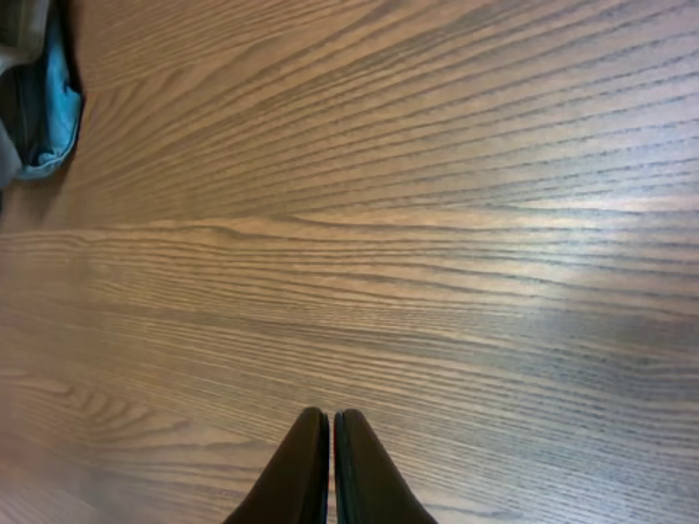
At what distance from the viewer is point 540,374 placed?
9.51 inches

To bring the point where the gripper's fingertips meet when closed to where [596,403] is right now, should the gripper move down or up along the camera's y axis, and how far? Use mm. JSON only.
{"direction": "down", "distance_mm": 33}

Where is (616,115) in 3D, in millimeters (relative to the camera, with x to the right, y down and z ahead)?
(121, -66, 218)

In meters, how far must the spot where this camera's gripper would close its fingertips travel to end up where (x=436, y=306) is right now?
0.181

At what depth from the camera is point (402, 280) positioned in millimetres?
277

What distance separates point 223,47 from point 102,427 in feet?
1.210

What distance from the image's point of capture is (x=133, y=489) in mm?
430

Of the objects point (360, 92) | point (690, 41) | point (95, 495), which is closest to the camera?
point (690, 41)

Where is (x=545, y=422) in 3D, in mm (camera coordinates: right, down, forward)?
(98, 81, 242)

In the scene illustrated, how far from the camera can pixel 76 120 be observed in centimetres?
43.3

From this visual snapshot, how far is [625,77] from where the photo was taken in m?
0.215

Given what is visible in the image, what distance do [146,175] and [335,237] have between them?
19.7 centimetres

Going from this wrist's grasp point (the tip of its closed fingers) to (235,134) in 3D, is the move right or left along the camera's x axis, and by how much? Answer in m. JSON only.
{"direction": "left", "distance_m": 0.079}

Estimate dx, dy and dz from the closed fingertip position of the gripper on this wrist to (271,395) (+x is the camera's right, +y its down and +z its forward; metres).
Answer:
(-0.052, 0.060, 0.240)

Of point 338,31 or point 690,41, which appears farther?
point 338,31

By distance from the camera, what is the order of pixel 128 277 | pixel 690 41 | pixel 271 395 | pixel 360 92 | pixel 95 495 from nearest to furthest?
pixel 690 41, pixel 360 92, pixel 271 395, pixel 128 277, pixel 95 495

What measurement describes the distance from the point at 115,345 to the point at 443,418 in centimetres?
31.5

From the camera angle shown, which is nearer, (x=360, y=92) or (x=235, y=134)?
(x=360, y=92)

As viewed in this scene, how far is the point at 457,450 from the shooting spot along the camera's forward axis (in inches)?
10.48

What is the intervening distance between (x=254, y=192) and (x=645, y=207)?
233 mm

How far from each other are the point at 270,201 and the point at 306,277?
5.9 cm

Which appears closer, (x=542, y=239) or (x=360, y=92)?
(x=542, y=239)

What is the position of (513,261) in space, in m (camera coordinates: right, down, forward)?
(0.083, 0.000, 0.245)

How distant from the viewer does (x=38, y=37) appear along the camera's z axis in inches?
16.02

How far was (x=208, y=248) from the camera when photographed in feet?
1.177

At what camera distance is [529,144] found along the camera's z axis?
0.779 feet

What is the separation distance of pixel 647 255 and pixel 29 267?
56.9 centimetres
